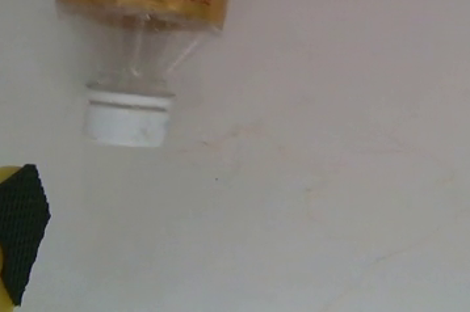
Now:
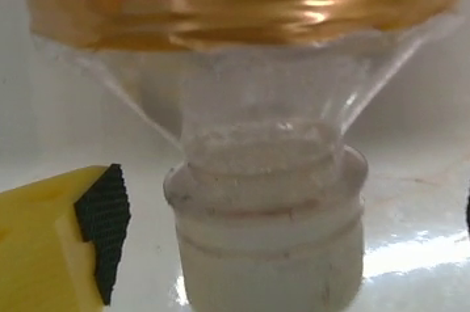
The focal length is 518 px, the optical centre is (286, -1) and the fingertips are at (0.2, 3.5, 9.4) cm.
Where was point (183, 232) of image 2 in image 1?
[89, 98]
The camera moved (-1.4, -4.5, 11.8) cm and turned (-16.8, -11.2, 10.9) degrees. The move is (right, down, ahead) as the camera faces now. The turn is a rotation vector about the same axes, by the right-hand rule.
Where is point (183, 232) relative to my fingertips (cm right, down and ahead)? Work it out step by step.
Match in image 1: (89, 98)
Lens distortion: small
Without the rotation = (89, 98) rotated by (16.8, 11.2, -10.9) degrees = (207, -32)
Shift in y = -32 − 232 = -264 px
Pixels from centre = -32 − (-1) = -31 px
Depth = (focal length × move down − pixels from centre × move ahead) / shift = (518 × (-4.5) − (-31) × 11.8) / (-264) = (-2331 − (-365.8)) / (-264) = -1965.2 / (-264) = 7.4 cm
Right of the camera = (x − centre x) × depth / focal length = (183 − 286) × 7.4 / 518 = -1.5 cm
Down from the camera = (y − centre y) × depth / focal length = (232 − (-1)) × 7.4 / 518 = 3.3 cm
From the fingertips = (right, down, depth) − fingertips = (-1.5, 3.3, 7.4) − (0.2, 3.5, 9.4) = (-1.7, -0.2, -2.0) cm
Would closing now pinch that exact spot? yes
